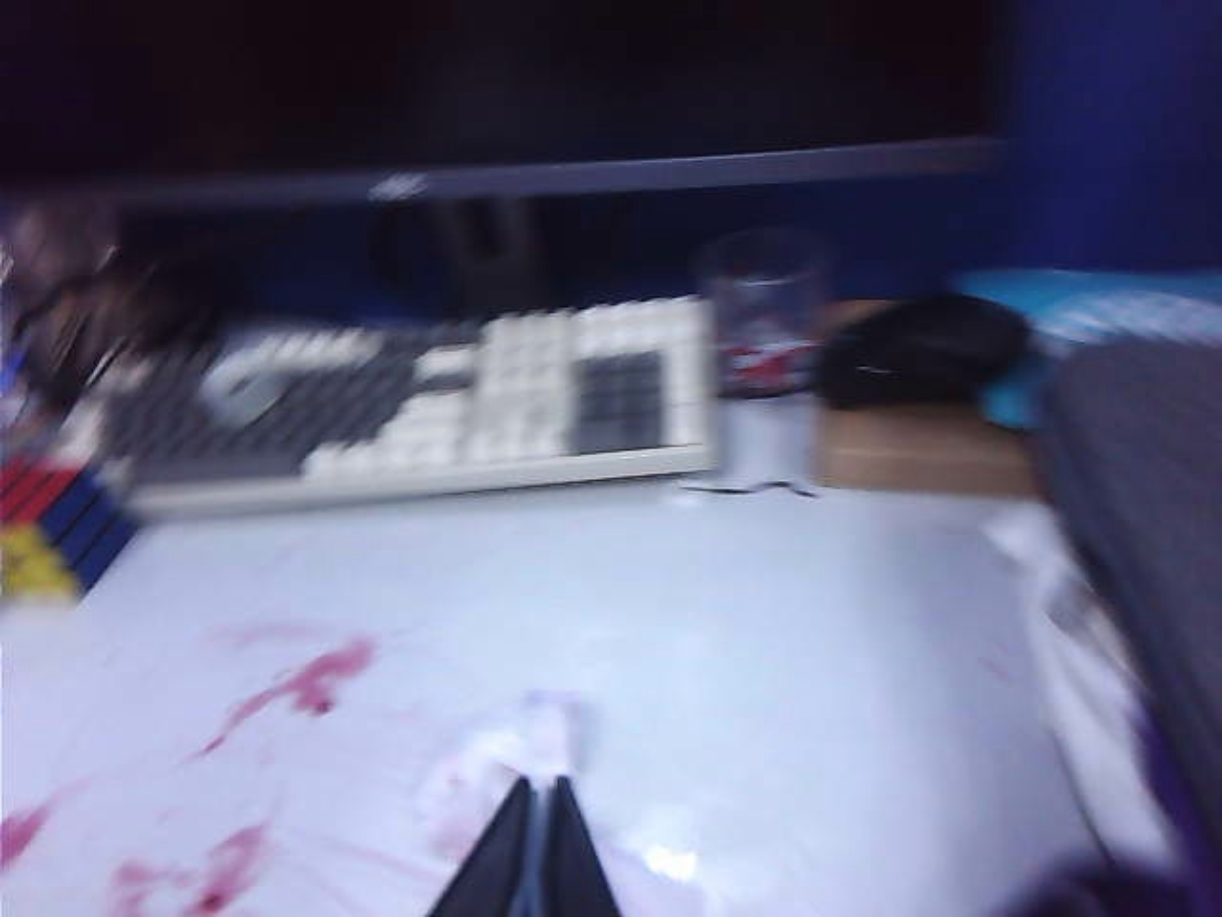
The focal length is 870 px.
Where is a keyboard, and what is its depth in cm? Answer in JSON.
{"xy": [298, 419], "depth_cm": 55.9}
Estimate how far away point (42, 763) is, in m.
0.424
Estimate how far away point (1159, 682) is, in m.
0.300
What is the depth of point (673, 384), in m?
0.526
